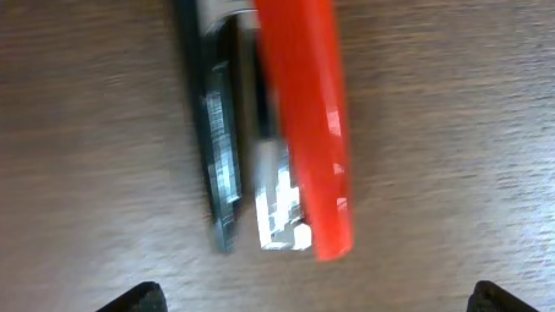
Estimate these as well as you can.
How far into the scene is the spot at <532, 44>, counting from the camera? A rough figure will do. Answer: About 0.10 m.
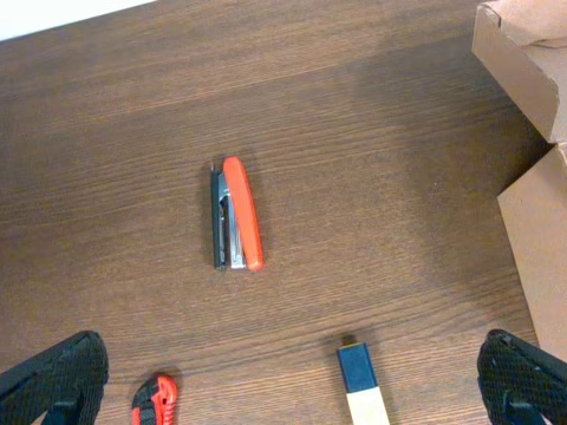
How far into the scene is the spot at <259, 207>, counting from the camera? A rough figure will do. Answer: About 0.36 m.
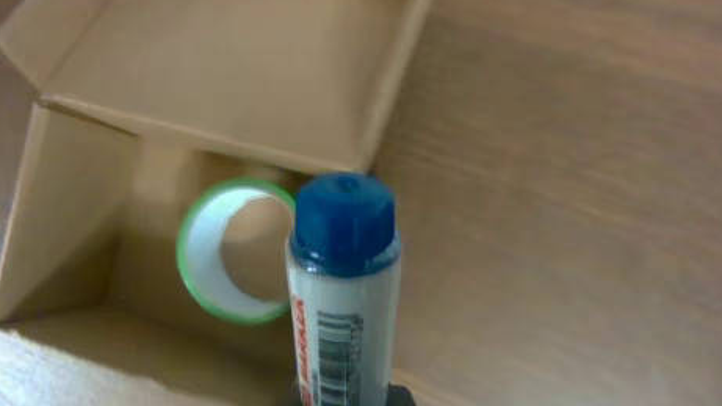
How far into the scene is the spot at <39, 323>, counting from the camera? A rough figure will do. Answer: About 0.30 m.
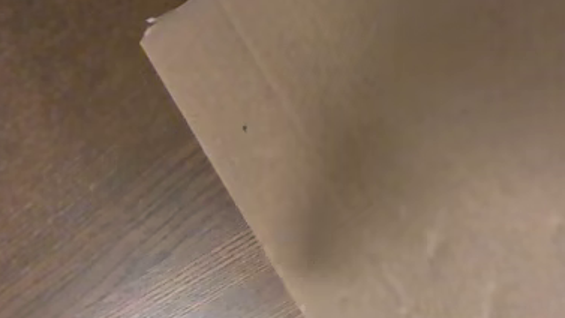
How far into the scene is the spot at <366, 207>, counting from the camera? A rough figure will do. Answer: About 0.11 m.
